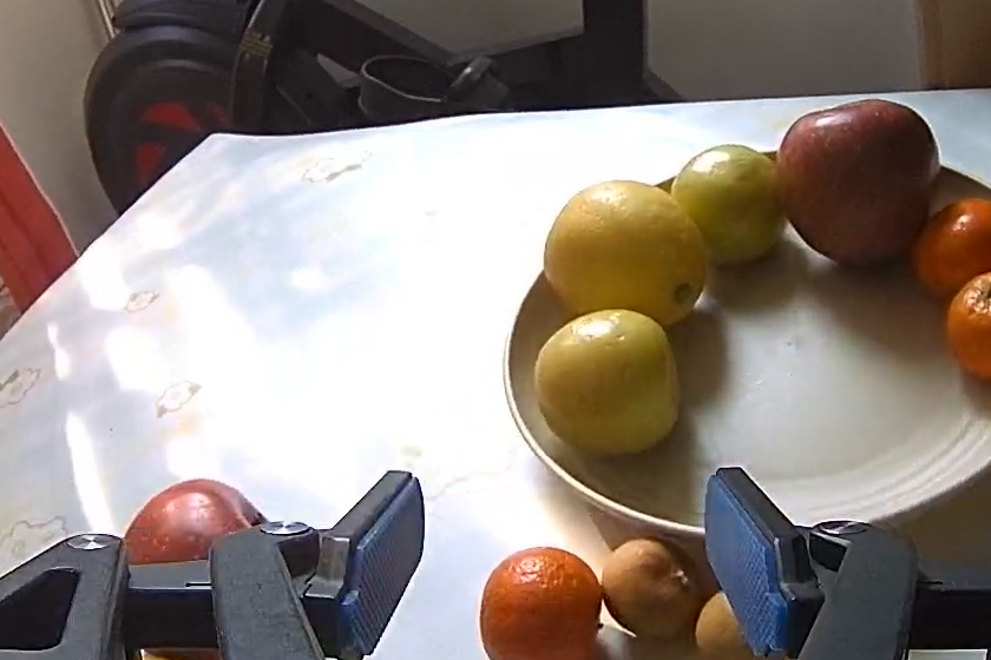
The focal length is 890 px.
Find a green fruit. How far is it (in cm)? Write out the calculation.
Position in the image: (723, 187)
Edge pixels: (706, 151), (766, 251)
Size in pixels = √((766 - 706)² + (251 - 151)²) = 117 px
Actual size ≈ 4.6 cm
Distance = focal length · actual size / size in pixels = 890 · 4.6 / 117 = 35.0 cm
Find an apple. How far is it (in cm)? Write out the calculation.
Position in the image: (854, 166)
Edge pixels: (857, 100), (857, 264)
Size in pixels = 264 - 100 = 164 px
Actual size ≈ 6.1 cm
Distance = focal length · actual size / size in pixels = 890 · 6.1 / 164 = 33.1 cm
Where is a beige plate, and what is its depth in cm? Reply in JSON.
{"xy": [822, 380], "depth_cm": 29.5}
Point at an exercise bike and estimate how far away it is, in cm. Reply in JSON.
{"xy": [225, 39], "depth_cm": 96.5}
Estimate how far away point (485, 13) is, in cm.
119.4
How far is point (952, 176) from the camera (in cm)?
31.9
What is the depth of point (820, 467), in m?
0.27
